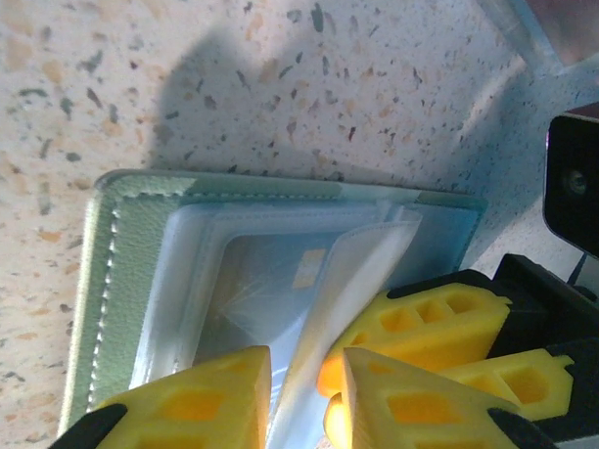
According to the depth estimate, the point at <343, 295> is 0.11 meters from the camera.
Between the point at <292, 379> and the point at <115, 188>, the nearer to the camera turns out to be the point at <115, 188>.
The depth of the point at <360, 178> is 0.11 meters.
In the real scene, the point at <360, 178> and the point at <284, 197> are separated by 0.03 meters, point to point.
